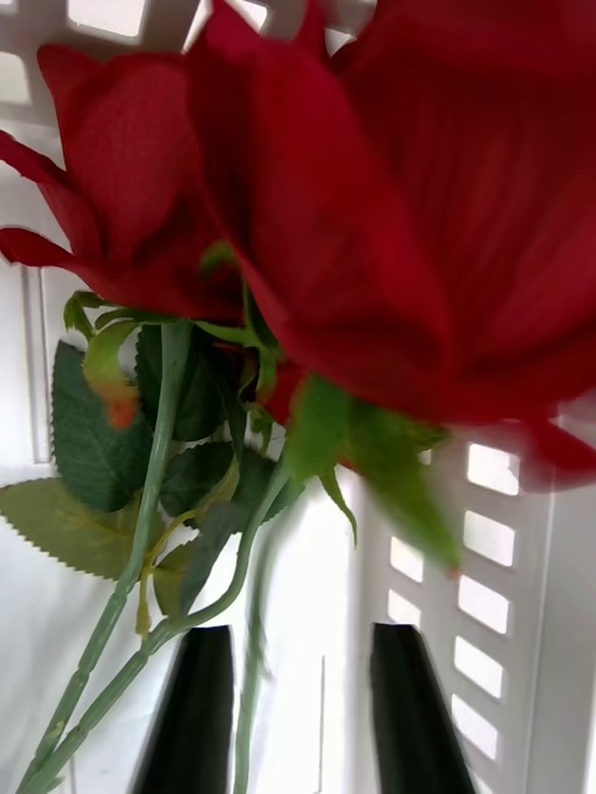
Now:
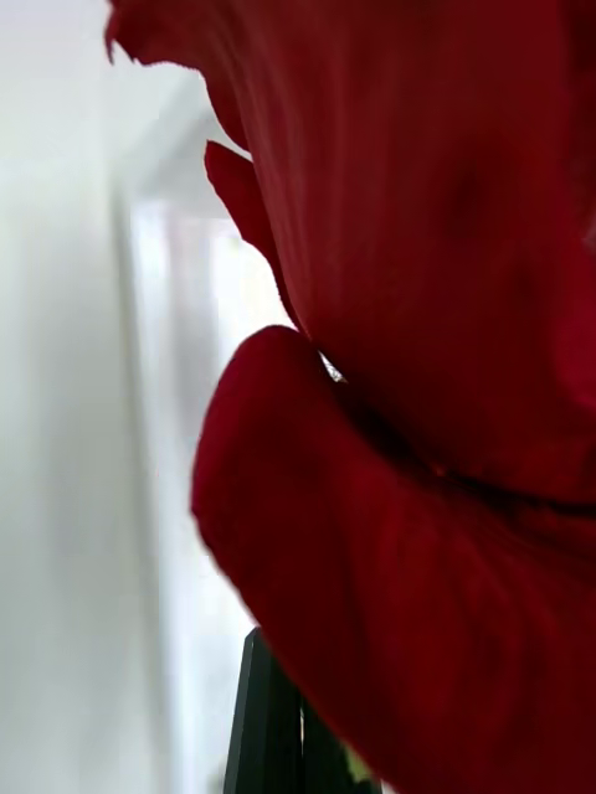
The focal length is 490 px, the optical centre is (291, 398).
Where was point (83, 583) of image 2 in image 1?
out of view
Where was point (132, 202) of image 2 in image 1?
out of view
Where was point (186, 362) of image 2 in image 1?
out of view
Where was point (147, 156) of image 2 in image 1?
out of view
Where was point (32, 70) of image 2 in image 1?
out of view
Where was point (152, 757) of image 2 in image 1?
out of view
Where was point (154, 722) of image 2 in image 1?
out of view
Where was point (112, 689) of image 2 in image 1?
out of view
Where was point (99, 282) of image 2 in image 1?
out of view
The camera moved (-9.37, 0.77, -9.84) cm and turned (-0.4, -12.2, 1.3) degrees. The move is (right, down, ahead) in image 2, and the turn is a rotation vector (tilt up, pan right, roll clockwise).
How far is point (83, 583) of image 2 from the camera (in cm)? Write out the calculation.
Match in image 1: out of view, so can't triangulate
Estimated depth ≈ 25.8 cm
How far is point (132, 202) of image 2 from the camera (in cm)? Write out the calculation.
Match in image 1: out of view, so can't triangulate
Estimated depth ≈ 23.8 cm
